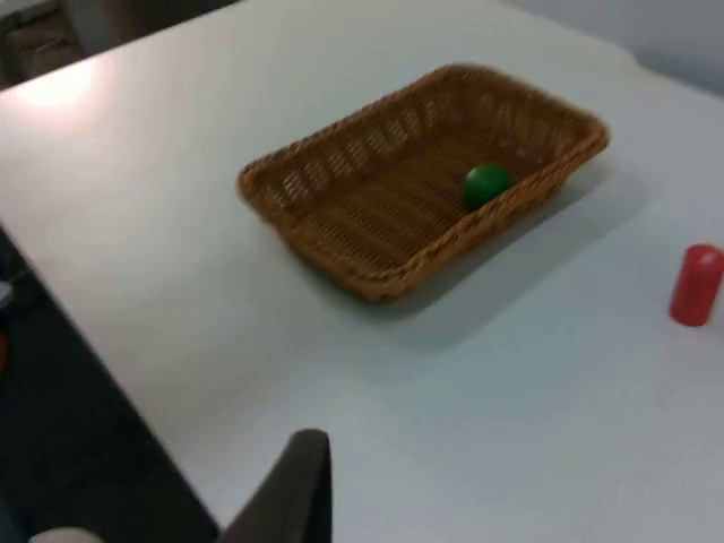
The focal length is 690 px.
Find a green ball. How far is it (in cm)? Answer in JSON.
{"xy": [489, 180], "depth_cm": 58.5}
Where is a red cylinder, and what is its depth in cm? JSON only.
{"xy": [703, 270], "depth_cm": 48.0}
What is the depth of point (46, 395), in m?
1.481
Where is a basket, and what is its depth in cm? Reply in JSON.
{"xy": [363, 197], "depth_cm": 64.1}
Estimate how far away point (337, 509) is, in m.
0.431
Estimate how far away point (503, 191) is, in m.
0.585
